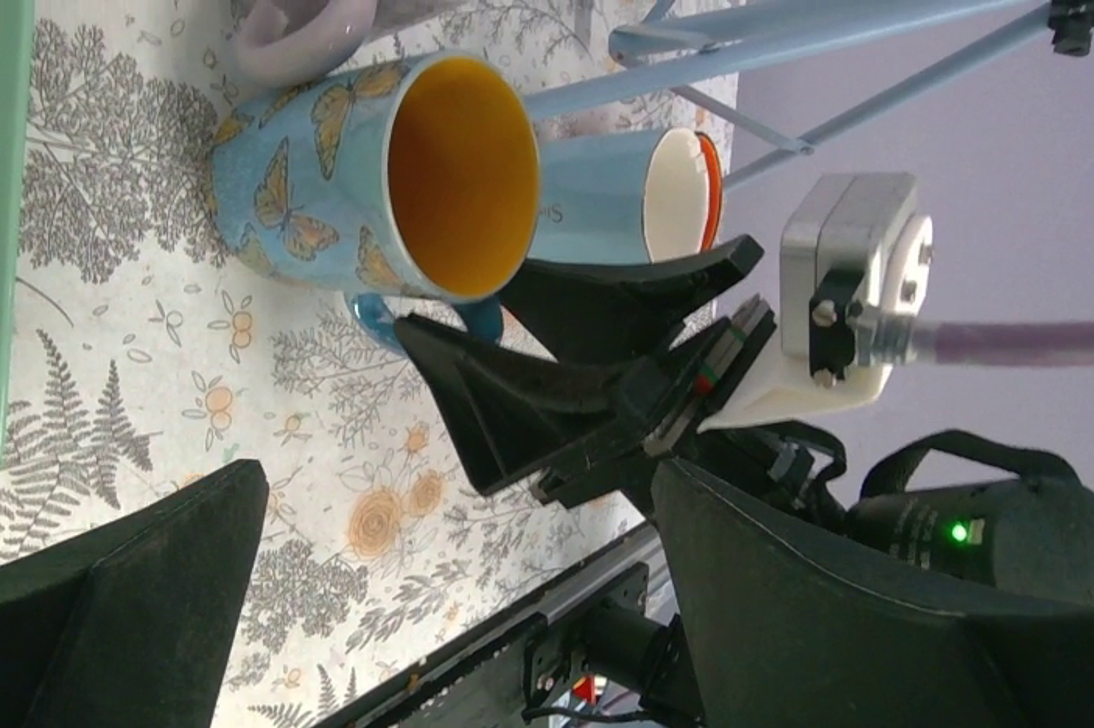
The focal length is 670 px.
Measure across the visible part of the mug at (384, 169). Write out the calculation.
Real span ~ 13.2 cm
Edge pixels: (214, 135), (538, 200)
Span in the image = sqrt((538 - 214)**2 + (200 - 135)**2) = 330 px
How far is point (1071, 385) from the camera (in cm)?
59.9
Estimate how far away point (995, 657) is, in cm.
5.4
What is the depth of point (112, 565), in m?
0.085
